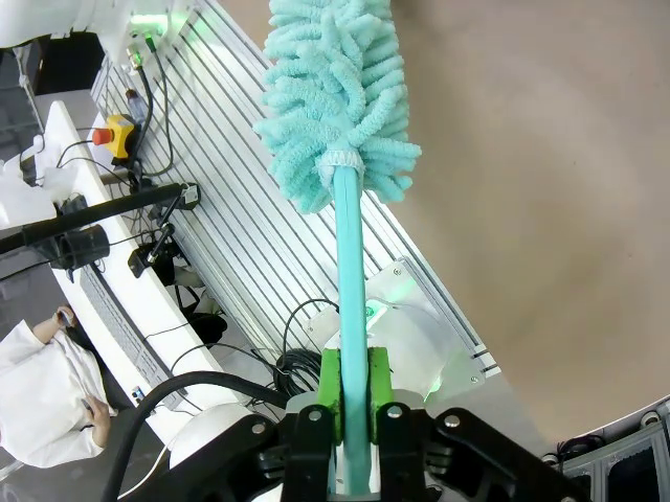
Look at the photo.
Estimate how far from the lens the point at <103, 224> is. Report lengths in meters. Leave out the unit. 0.756
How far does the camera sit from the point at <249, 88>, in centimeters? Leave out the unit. 57.5
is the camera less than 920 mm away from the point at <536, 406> yes
